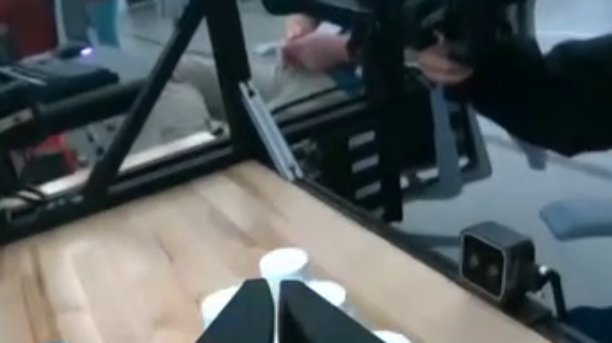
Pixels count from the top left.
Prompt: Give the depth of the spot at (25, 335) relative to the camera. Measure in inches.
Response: 20.1

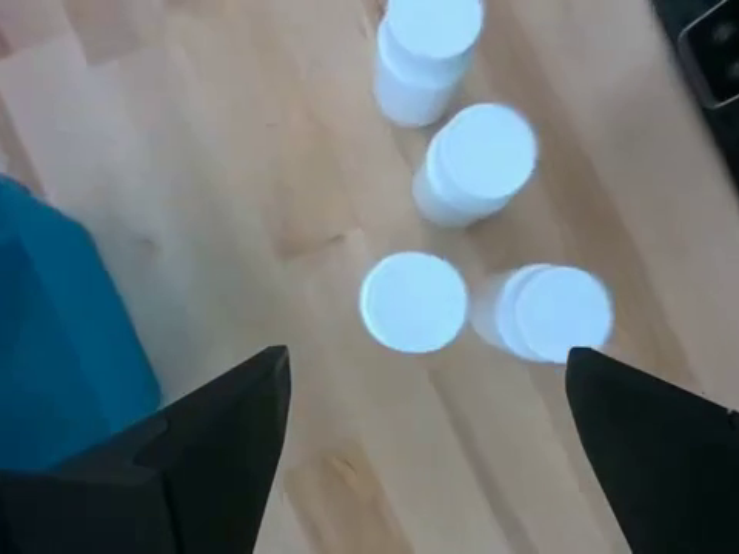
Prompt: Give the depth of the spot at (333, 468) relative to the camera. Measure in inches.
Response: 9.9

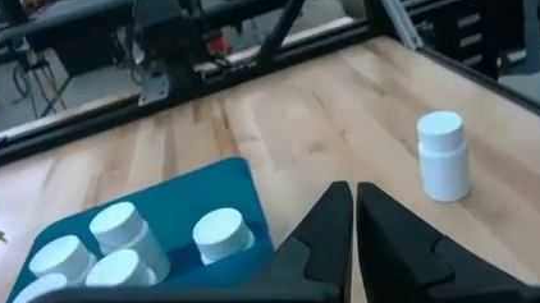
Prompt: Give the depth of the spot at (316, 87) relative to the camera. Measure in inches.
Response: 28.4

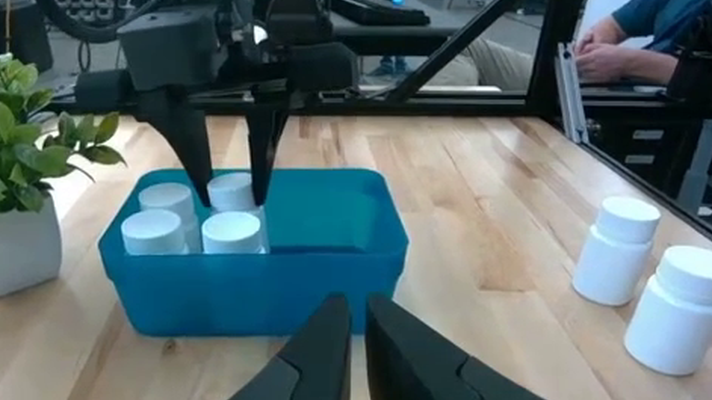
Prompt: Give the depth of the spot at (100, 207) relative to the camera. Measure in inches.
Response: 18.2

